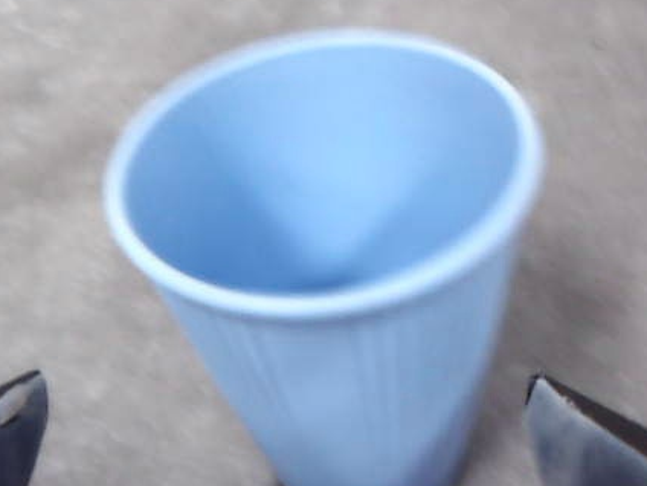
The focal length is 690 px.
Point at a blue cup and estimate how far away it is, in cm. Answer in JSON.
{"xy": [319, 196], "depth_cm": 18.1}
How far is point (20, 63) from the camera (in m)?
0.410
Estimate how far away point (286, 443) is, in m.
0.148
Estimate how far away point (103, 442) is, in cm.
21.7
